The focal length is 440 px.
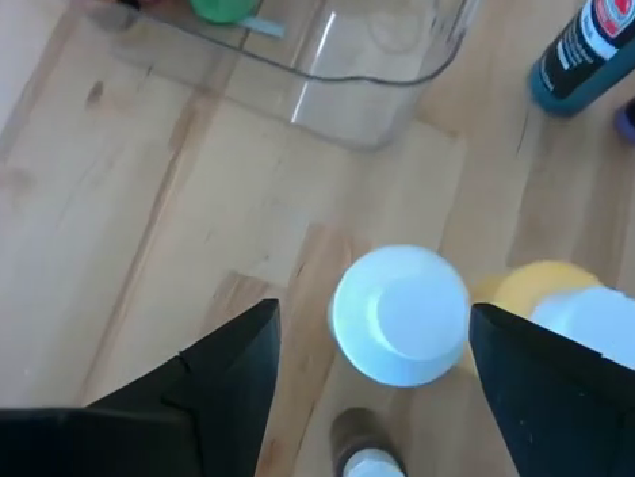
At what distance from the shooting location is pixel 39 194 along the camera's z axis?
0.298m

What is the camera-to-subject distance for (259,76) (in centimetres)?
31.3

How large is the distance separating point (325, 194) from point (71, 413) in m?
0.267

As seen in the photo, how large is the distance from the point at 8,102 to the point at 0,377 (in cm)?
18.4

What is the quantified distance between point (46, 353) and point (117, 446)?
11.28 inches

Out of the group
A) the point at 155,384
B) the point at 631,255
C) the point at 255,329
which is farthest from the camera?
the point at 631,255

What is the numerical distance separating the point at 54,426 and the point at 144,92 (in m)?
0.315

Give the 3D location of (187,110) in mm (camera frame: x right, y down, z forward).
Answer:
(-90, -89, 309)

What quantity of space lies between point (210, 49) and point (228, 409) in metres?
0.301

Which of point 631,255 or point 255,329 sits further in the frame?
point 631,255

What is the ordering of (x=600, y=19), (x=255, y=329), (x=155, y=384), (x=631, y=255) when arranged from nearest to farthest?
(x=155, y=384)
(x=255, y=329)
(x=600, y=19)
(x=631, y=255)

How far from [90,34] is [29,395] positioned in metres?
0.246

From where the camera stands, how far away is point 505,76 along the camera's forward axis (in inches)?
12.37

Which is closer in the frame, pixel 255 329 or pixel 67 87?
pixel 255 329

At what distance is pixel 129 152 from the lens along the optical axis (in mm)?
304

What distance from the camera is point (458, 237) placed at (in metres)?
0.293

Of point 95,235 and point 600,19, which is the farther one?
point 95,235

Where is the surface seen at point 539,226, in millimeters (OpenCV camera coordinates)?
(153, -8, 295)

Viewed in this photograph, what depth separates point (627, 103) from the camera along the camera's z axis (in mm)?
298

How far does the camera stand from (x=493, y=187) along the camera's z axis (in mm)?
299

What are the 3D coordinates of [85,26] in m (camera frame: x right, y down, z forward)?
(-0.165, -0.152, 0.319)

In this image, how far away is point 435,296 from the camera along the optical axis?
5.80 inches

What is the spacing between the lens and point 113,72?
0.313 m
